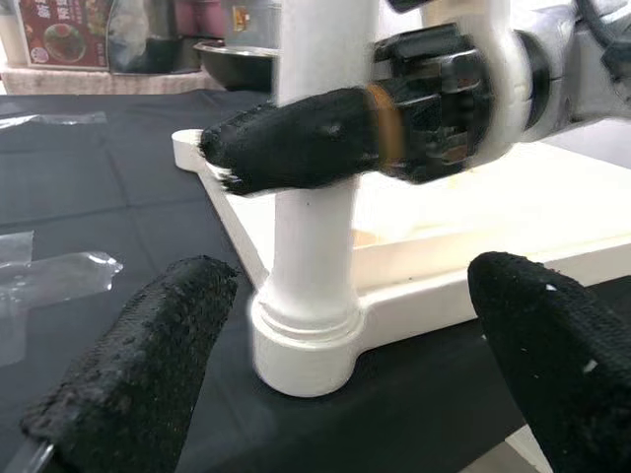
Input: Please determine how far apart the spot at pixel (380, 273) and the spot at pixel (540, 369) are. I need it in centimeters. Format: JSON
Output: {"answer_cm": 14.9}
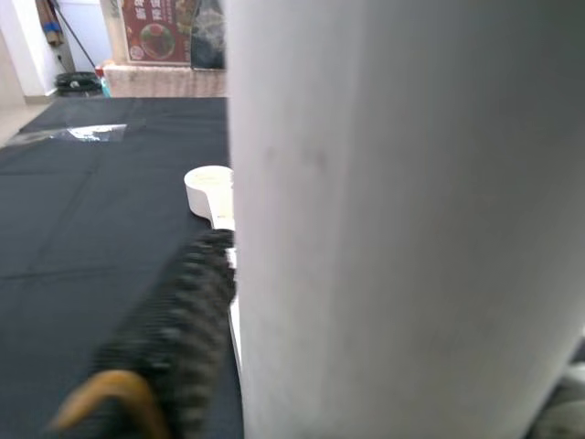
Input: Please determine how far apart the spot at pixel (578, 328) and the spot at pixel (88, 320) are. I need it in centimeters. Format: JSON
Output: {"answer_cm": 27.5}
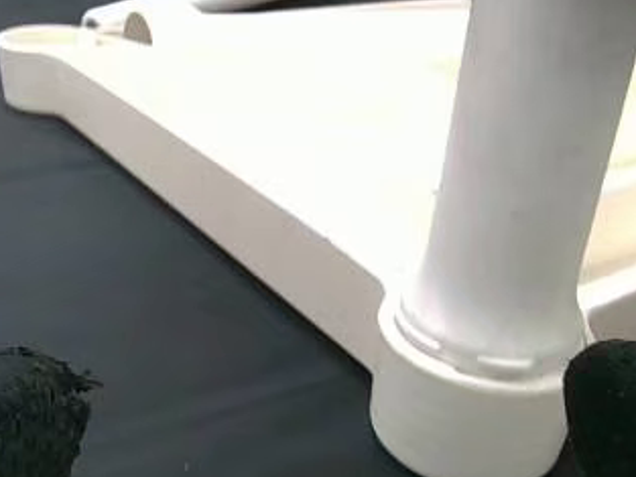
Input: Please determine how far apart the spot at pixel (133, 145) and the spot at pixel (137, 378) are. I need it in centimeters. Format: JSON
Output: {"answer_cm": 13.9}
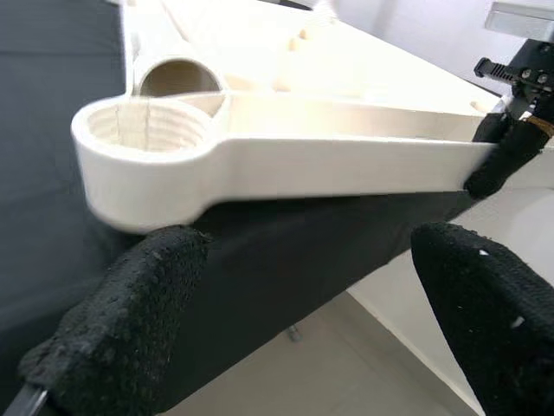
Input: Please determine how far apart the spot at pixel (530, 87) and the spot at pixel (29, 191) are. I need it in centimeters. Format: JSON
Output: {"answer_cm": 28.8}
